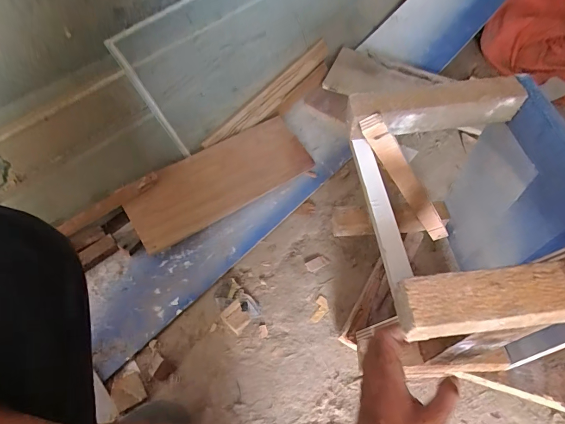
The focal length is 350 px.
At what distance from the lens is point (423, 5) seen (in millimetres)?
1053

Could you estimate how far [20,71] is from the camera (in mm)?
573

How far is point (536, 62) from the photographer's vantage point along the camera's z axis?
3.277 feet

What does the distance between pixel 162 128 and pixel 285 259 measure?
0.353 metres

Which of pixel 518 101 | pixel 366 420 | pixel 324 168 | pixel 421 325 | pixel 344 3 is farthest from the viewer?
pixel 344 3

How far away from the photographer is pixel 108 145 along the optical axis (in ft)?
2.232

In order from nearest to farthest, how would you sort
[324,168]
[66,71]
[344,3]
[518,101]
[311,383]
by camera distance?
1. [518,101]
2. [311,383]
3. [66,71]
4. [324,168]
5. [344,3]

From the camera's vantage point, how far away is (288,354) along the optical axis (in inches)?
22.59

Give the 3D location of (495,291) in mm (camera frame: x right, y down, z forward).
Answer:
(166, 62, 275)

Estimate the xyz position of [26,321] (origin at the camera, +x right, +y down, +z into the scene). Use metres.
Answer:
(-0.205, 0.088, 0.283)

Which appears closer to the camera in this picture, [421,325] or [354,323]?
[421,325]

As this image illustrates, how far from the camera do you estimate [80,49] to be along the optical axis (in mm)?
596

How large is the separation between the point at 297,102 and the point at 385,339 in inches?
25.59

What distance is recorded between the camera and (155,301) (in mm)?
616

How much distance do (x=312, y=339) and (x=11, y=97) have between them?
63.2 cm

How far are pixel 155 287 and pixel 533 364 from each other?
606 mm

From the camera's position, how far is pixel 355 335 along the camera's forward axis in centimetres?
54.5

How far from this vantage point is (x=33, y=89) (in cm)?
59.5

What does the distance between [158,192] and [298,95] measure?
433mm

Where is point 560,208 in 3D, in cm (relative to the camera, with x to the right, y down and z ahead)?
(29.4, -0.3, 37.3)

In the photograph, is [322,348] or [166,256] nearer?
[322,348]

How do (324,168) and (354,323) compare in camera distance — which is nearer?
(354,323)

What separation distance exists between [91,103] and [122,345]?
434 millimetres
